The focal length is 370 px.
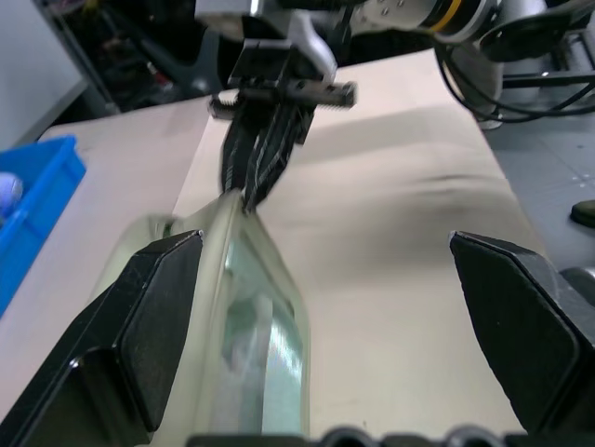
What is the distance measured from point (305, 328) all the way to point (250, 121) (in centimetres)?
16.9

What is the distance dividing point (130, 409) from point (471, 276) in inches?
3.23

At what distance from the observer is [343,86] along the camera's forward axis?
21.0cm

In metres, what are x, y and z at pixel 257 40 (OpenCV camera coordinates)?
(-0.023, -0.110, 0.214)

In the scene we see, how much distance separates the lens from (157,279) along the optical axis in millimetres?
72

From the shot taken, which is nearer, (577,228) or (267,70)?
(267,70)

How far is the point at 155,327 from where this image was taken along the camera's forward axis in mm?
70

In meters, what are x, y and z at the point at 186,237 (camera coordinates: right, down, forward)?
(-0.028, 0.003, 0.093)

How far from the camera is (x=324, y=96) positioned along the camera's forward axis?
0.21 m

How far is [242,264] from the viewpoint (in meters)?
0.19

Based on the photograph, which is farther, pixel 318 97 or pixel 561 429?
pixel 318 97

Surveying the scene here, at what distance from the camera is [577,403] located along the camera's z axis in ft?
0.20

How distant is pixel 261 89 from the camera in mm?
209

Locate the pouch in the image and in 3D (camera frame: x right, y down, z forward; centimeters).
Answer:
(265, 345), at (-1.7, 6.6, 20.5)

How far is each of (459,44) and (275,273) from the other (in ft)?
0.81

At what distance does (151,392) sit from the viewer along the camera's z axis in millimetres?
68

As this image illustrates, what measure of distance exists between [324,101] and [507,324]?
0.17 meters

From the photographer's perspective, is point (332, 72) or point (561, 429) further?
point (332, 72)
